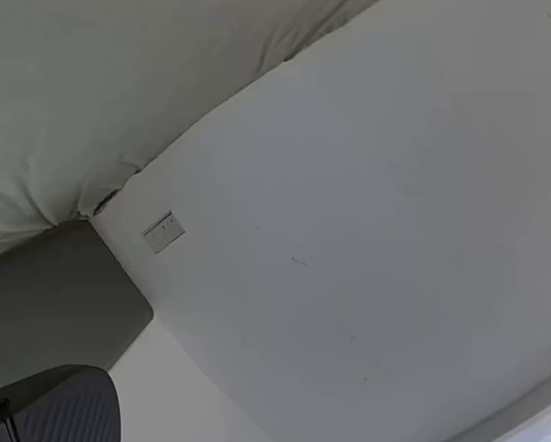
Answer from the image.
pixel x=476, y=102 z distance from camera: 1.2m.
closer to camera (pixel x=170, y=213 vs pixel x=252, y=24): Pixel x=252, y=24.
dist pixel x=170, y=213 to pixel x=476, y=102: 1.2m.
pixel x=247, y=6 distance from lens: 0.7m.
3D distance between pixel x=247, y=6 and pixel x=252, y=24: 0.1m.
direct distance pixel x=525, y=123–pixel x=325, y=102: 0.8m.
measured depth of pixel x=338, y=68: 1.3m.
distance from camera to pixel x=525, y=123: 1.2m.
